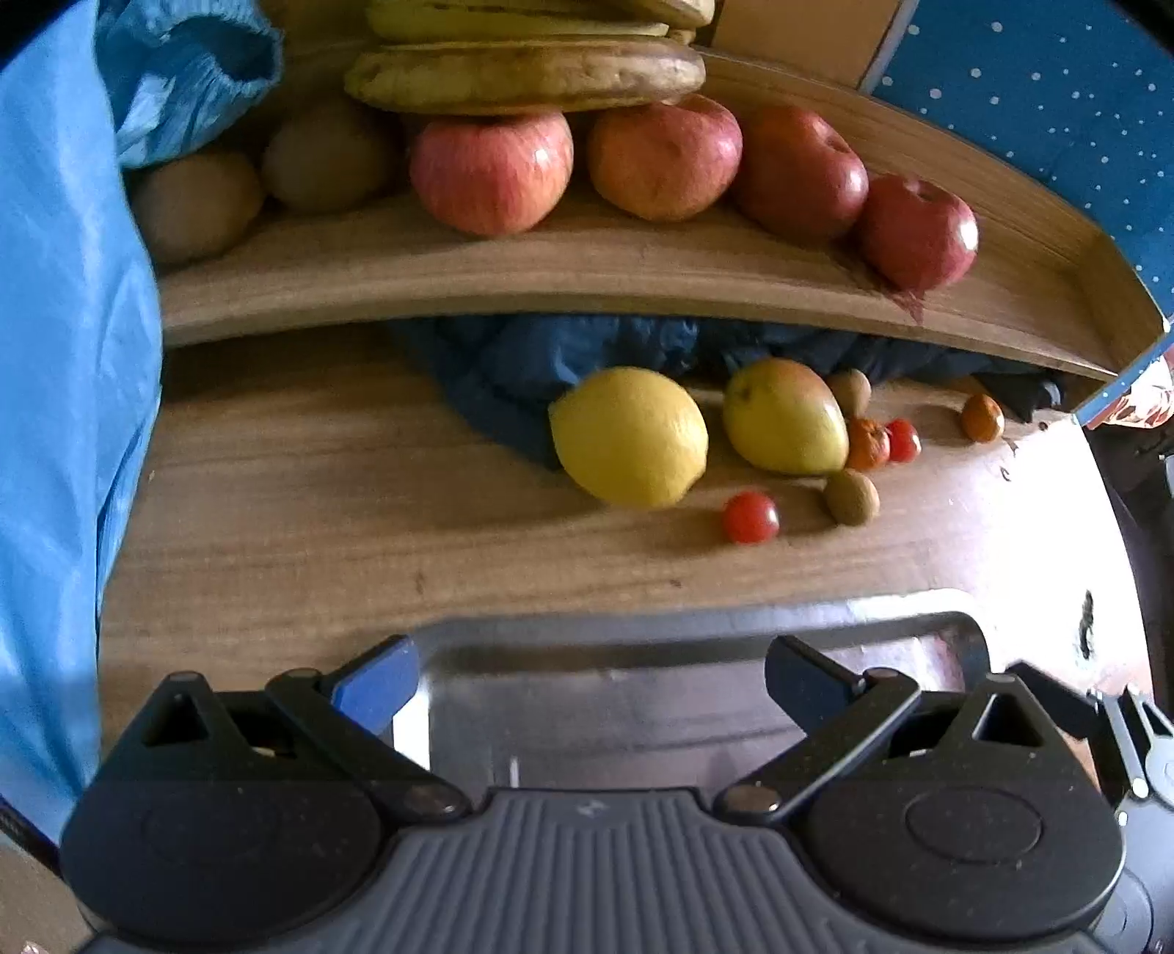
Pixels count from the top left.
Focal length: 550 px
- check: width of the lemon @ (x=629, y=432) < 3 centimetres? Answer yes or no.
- no
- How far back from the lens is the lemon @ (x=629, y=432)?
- around 20.2 centimetres
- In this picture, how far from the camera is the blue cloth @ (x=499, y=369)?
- around 22.2 centimetres
